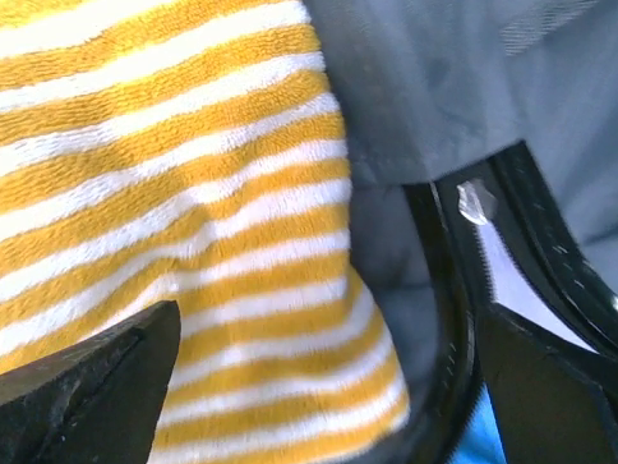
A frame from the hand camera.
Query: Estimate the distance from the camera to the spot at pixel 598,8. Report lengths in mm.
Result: About 160 mm
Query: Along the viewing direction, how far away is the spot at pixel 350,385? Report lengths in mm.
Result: About 174 mm
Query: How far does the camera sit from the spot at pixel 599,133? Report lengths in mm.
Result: About 175 mm
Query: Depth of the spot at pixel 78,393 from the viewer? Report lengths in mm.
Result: About 93 mm
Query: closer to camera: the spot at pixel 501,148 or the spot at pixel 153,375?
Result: The spot at pixel 153,375
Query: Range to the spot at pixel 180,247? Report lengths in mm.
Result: About 175 mm
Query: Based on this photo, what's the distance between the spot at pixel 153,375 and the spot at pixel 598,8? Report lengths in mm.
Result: About 178 mm
